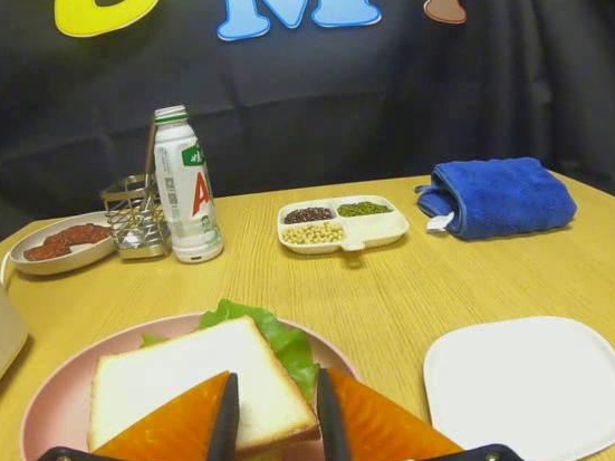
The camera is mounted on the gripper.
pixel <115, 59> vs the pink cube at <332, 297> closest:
no pink cube in this image
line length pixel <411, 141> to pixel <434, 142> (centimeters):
6
